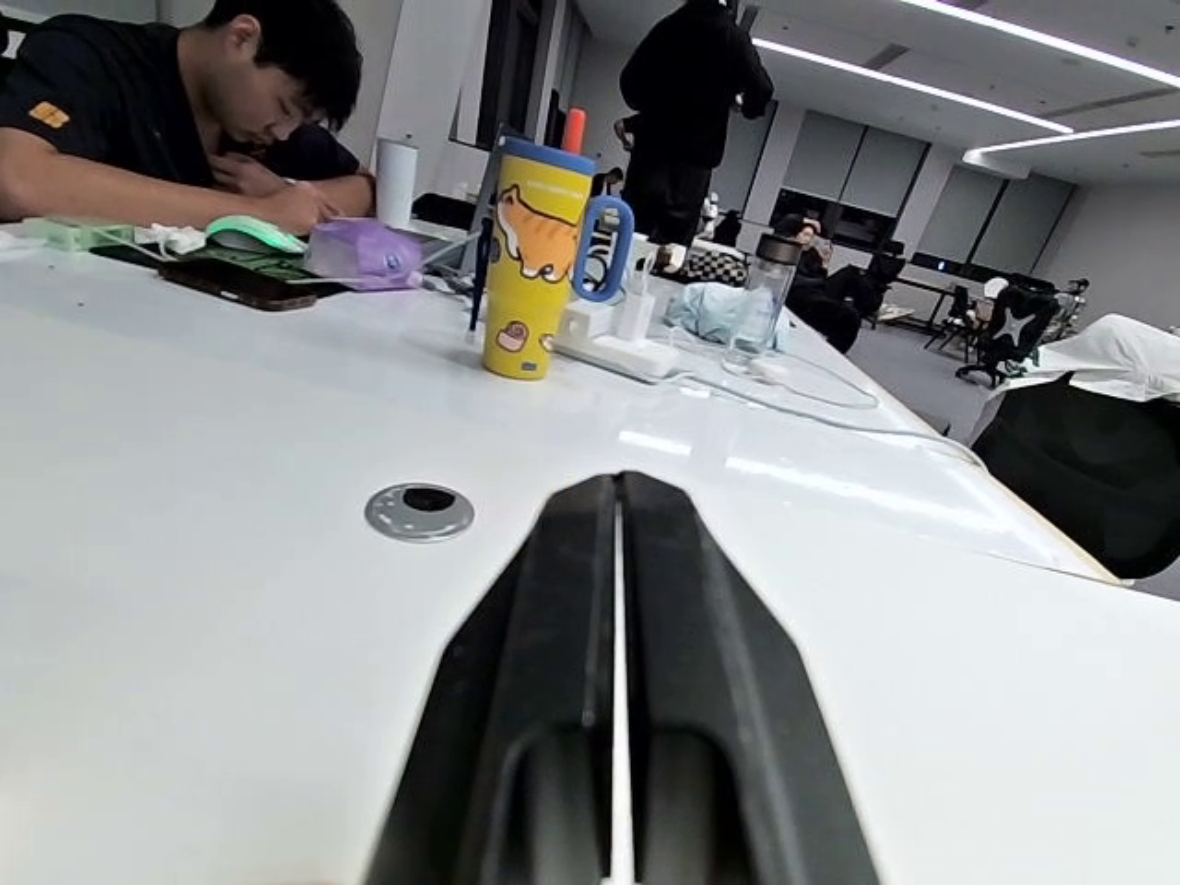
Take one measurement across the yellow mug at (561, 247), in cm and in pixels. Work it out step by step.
True size ≈ 19.4 cm
Edge pixels: (548, 369), (571, 155)
Apparent size = √((571 − 548)² + (369 − 155)²) = 215 px
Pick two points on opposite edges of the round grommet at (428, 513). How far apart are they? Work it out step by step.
True size ≈ 5.7 cm
Edge pixels: (365, 513), (474, 513)
Apparent size = 474 − 365 = 109 px
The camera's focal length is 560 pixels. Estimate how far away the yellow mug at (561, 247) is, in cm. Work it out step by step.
Distance from the camera = focal length × true size ÷ apparent size = 560 × 19.4 ÷ 215 = 50.5 cm
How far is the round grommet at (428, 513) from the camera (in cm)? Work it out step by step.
Distance from the camera = focal length × true size ÷ apparent size = 560 × 5.7 ÷ 109 = 29.3 cm
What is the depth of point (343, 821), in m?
0.16
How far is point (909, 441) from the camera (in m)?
0.67
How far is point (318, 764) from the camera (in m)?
0.18
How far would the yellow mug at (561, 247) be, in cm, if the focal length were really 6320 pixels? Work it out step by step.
Distance from the camera = focal length × true size ÷ apparent size = 6320 × 19.4 ÷ 215 = 570.3 cm
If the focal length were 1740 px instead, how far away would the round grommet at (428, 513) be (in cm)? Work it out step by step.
Distance from the camera = focal length × true size ÷ apparent size = 1740 × 5.7 ÷ 109 = 91.0 cm
